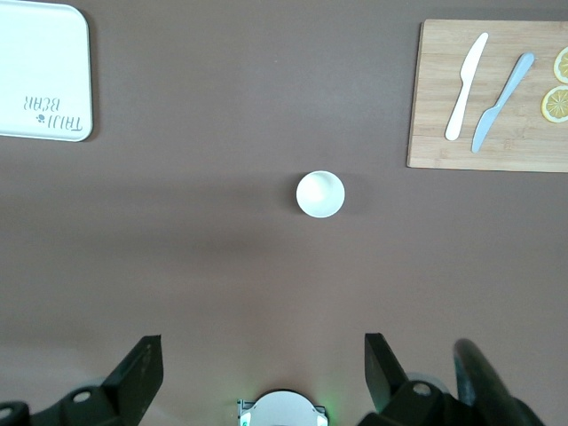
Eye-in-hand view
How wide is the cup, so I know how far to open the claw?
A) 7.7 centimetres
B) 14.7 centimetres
A) 7.7 centimetres

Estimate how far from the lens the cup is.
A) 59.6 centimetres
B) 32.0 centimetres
A) 59.6 centimetres

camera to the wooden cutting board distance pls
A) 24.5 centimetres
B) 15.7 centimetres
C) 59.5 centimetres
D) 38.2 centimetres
C) 59.5 centimetres

